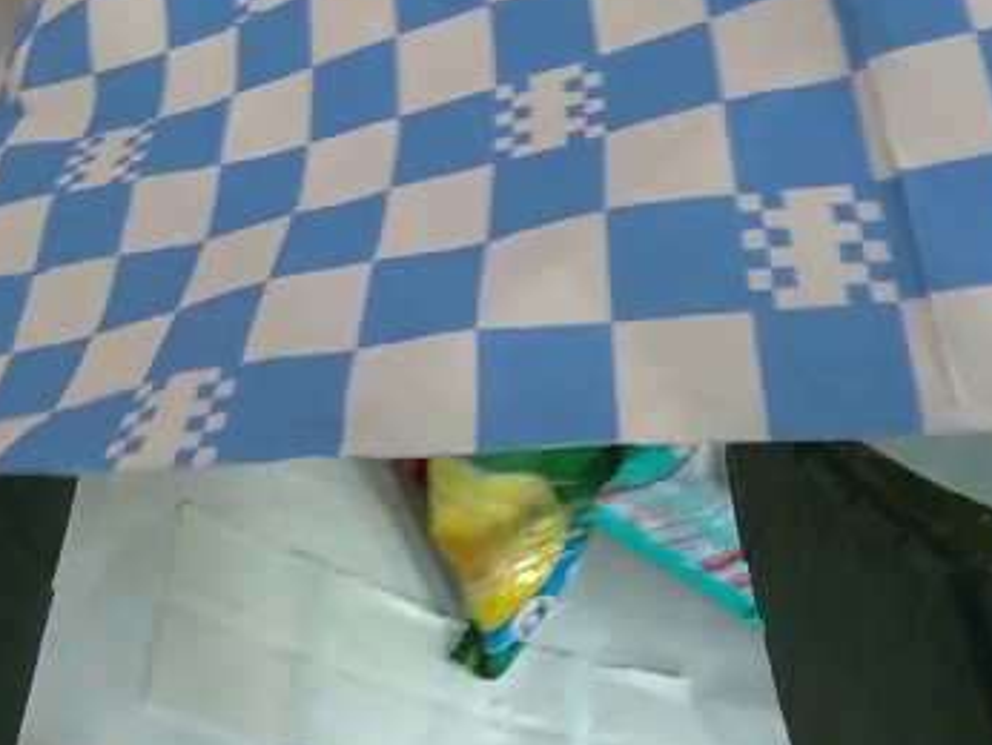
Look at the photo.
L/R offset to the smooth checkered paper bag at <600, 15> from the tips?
right: 2.1 cm
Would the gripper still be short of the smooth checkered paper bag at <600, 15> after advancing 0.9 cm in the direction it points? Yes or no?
yes
